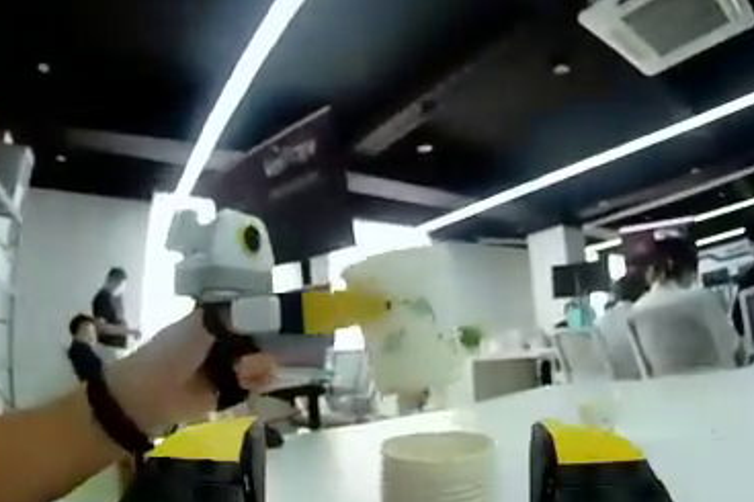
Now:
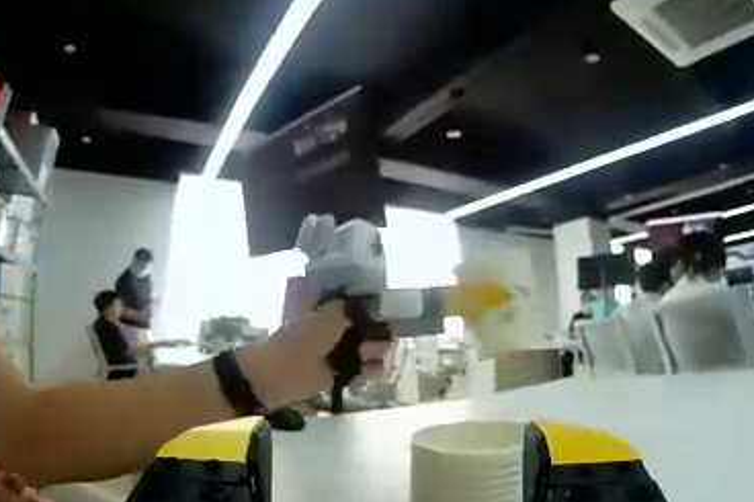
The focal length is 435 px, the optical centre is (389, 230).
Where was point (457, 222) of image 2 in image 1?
[431, 235]
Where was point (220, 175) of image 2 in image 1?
[193, 193]
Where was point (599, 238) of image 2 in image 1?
[574, 246]
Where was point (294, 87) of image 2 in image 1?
[265, 105]
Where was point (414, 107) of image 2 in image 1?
[384, 123]
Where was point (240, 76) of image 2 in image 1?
[212, 95]
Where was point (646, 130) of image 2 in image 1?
[618, 138]
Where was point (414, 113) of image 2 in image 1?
[385, 129]
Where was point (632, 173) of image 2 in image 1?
[605, 180]
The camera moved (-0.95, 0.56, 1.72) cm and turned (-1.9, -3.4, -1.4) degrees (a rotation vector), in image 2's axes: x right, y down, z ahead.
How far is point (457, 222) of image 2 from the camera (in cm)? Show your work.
Match in image 1: (431, 235)
Lens distortion: small
Without the rotation = (431, 235) rotated by (1.9, 3.4, 1.4) degrees = (457, 222)
Disparity in x = 457 - 457 = 0 px, too small to triangulate
Estimated depth ≈ 683.8 cm
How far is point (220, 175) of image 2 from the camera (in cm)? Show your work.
Match in image 1: (193, 193)
Lens distortion: too large to triangulate
Estimated depth ≈ 503.6 cm
